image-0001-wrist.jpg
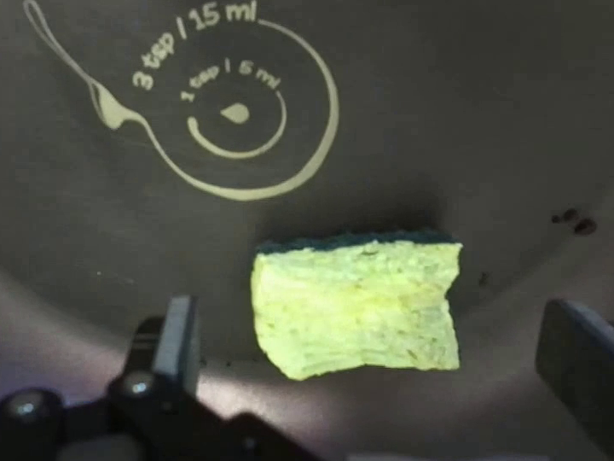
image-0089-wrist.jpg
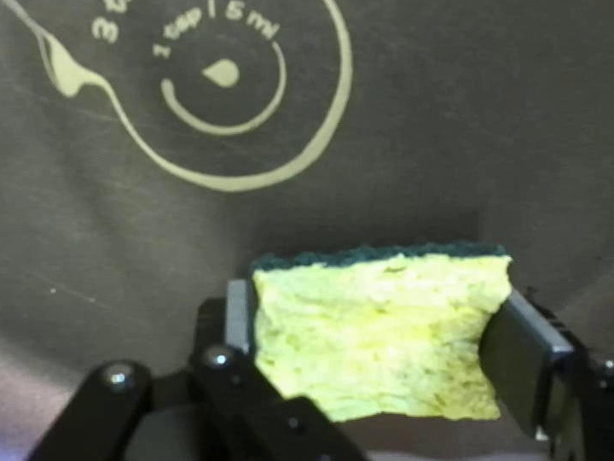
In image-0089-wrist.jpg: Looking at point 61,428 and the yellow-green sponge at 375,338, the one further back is the yellow-green sponge at 375,338.
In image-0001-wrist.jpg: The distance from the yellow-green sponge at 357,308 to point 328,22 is 3.3 inches.
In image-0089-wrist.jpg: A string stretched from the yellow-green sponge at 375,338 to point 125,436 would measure 3.0 inches.
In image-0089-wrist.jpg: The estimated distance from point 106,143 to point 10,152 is 1.0 inches.
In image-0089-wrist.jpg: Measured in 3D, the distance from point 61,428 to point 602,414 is 3.4 inches.
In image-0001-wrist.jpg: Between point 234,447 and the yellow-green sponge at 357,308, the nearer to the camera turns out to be point 234,447.
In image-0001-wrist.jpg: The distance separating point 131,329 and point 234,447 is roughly 6.2 inches.
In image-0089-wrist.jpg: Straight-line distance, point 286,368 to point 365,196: 1.9 inches.
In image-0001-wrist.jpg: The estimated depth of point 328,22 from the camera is 6.4 inches.
